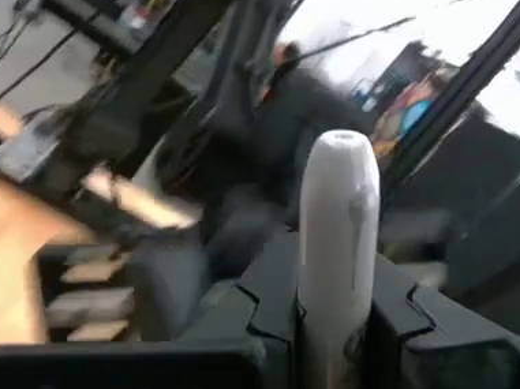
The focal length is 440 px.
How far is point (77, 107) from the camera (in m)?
0.564
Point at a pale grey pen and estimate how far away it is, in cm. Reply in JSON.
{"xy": [336, 210], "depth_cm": 6.5}
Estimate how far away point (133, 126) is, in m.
0.548
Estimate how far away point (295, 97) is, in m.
0.271
